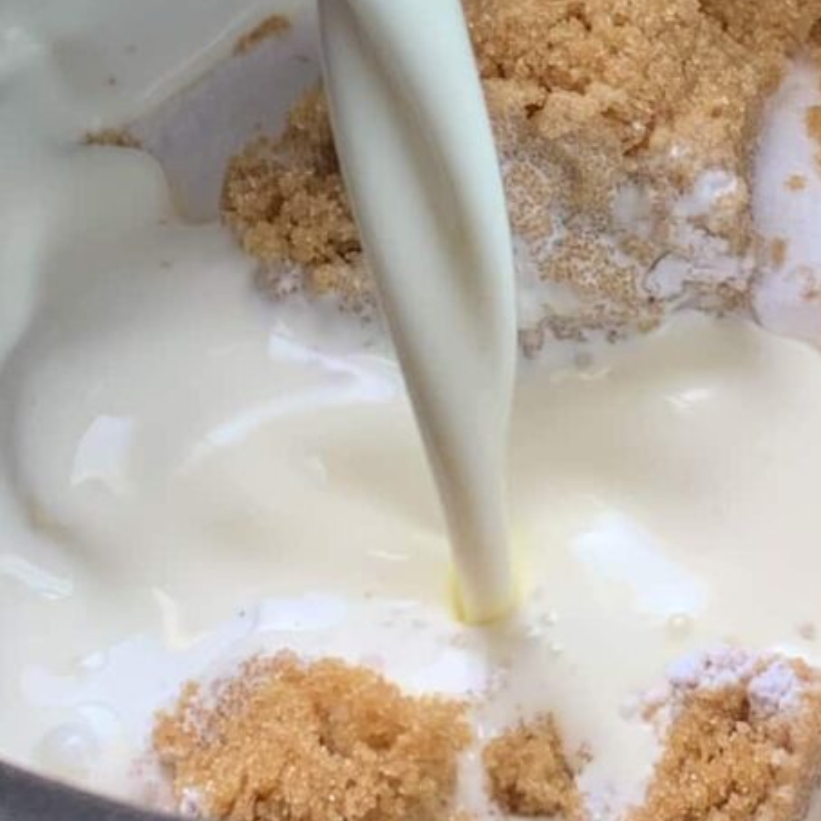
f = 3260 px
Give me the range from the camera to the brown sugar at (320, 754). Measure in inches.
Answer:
15.0 in
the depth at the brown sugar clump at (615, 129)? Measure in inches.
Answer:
16.5 in
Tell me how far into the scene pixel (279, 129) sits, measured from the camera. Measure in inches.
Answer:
17.9 in
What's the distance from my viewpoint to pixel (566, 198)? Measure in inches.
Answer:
16.6 in
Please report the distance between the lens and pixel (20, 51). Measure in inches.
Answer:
18.1 in
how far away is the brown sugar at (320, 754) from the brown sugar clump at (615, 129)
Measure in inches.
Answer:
3.6 in
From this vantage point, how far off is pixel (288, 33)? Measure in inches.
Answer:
18.4 in
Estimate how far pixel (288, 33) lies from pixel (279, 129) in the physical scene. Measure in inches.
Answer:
0.7 in
